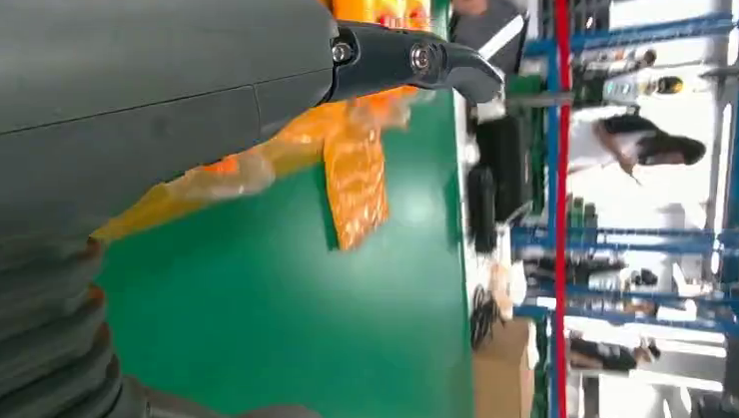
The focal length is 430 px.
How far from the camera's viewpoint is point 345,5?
0.397m

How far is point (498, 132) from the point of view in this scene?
0.995 metres

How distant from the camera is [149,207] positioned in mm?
285

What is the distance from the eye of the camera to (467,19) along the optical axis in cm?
83.4

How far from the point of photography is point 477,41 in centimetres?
83.6

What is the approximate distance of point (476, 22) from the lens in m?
0.846

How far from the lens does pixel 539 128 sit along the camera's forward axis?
2521 mm

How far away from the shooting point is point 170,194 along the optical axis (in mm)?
298

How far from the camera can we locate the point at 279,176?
394 millimetres
